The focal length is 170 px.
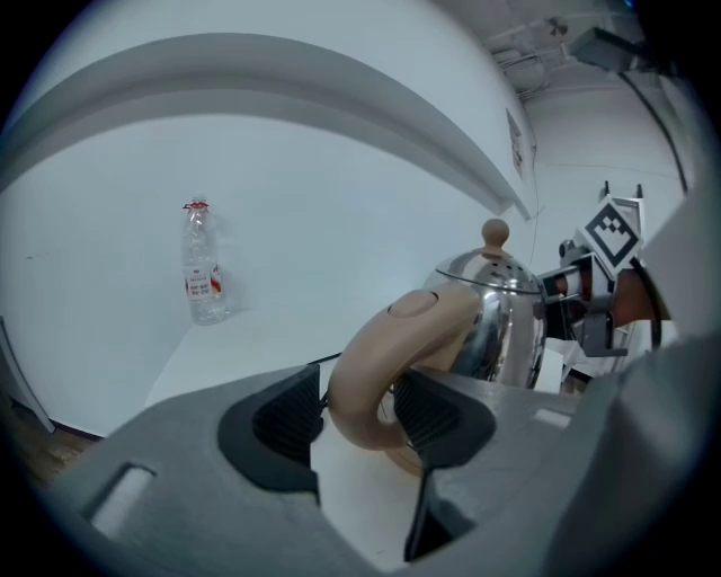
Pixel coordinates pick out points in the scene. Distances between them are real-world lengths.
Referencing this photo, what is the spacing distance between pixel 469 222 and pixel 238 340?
116.2cm

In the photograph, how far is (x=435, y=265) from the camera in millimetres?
788

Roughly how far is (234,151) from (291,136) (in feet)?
0.517

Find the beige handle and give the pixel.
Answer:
(383, 362)

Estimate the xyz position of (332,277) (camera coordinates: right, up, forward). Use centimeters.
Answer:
(-9.1, 3.4, 54.5)

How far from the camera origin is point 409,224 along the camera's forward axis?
64.2cm

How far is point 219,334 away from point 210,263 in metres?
0.167

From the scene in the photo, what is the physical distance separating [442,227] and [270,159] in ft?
2.423

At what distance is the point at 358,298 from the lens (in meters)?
0.618

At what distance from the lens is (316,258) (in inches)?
19.76

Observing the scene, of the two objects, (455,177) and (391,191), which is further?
(455,177)

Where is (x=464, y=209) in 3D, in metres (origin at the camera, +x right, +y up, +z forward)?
(0.571, 0.437, 0.804)

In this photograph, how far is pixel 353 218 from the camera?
1.716 feet

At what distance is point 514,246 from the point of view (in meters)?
1.211

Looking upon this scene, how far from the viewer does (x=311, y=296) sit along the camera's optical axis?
20.71 inches

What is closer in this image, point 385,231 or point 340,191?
point 340,191

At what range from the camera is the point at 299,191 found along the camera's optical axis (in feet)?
1.387

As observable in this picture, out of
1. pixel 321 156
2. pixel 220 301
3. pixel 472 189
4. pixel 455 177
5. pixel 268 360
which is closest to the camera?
pixel 268 360
